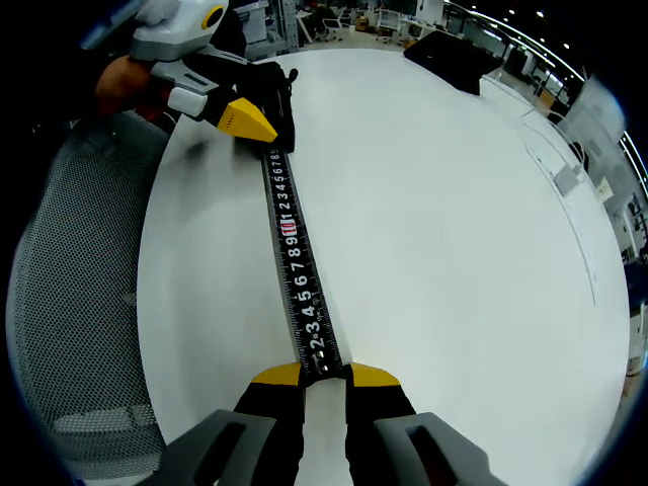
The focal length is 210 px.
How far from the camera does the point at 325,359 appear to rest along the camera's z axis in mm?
106

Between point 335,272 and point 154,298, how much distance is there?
15.7 cm

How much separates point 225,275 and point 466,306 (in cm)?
18.2

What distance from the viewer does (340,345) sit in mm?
128

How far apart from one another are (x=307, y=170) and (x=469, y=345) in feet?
0.642

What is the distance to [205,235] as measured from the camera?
160 millimetres

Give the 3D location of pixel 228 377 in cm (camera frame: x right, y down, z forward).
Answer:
(-6.7, 8.3, 12.0)

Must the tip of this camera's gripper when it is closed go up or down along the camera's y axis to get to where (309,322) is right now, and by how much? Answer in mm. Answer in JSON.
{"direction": "up", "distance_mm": 26}

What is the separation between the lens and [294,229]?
14.0 centimetres

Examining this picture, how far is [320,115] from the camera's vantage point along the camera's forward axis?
0.211 meters

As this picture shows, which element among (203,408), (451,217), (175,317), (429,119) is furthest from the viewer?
(429,119)

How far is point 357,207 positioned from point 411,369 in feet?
0.412

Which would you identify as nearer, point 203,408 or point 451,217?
point 203,408

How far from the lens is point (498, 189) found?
175 mm

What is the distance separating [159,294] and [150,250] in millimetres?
49

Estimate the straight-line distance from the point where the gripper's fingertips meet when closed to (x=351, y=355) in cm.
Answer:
1.3

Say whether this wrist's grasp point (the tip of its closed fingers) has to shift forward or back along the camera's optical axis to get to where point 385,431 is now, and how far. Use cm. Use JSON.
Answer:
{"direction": "back", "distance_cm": 7.8}

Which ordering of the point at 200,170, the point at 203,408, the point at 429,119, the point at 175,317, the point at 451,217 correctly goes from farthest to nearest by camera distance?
the point at 429,119
the point at 200,170
the point at 451,217
the point at 175,317
the point at 203,408

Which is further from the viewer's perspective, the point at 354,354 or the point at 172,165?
the point at 172,165

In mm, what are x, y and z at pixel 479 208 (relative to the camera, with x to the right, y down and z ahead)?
(148, -47, 165)

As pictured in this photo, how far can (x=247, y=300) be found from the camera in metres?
0.140

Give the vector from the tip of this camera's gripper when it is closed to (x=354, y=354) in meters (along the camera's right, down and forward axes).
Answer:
(0.015, 0.000, 0.000)

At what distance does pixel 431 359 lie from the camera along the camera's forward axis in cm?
12.2

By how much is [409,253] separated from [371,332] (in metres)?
0.063

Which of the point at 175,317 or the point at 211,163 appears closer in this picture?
the point at 175,317

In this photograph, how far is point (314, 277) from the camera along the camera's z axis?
4.99 inches

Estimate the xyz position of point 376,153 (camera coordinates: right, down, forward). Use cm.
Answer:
(4.9, -10.0, 18.6)
